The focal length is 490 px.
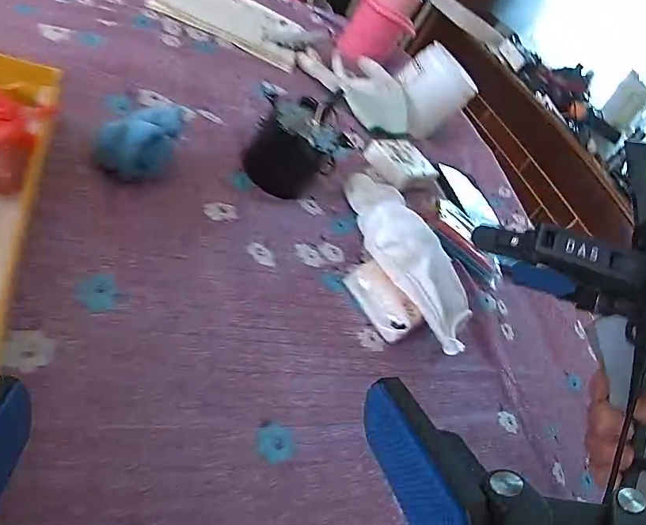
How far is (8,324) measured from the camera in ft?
0.598

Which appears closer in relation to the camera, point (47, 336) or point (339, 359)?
point (47, 336)

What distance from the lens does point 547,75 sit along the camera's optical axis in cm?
120.4

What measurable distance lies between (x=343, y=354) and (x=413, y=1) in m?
0.557

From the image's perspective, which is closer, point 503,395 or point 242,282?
point 242,282

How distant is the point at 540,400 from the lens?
394 mm

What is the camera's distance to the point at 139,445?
0.187 meters

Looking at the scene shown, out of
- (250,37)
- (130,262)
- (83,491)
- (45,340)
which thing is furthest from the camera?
(250,37)

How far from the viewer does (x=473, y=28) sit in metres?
1.318

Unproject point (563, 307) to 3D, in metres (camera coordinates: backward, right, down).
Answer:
(-0.560, 0.308, 0.056)

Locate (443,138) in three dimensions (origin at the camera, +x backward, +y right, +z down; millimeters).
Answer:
(-643, 172, -165)

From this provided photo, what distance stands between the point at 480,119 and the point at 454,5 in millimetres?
400

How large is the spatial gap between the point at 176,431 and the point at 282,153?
0.691 feet

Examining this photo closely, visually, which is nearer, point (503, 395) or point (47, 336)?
point (47, 336)

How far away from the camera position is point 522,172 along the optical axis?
1.151 meters

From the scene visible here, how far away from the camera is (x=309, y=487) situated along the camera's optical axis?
0.222 meters

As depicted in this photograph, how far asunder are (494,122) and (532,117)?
4.85 inches

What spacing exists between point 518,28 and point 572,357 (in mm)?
1449

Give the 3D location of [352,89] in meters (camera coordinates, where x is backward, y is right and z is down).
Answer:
(-0.537, 0.041, -0.197)

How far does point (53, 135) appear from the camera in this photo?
0.270m

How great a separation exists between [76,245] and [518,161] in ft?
3.795

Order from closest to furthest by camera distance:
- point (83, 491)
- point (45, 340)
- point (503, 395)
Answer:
1. point (83, 491)
2. point (45, 340)
3. point (503, 395)

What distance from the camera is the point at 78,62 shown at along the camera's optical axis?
32.5 centimetres
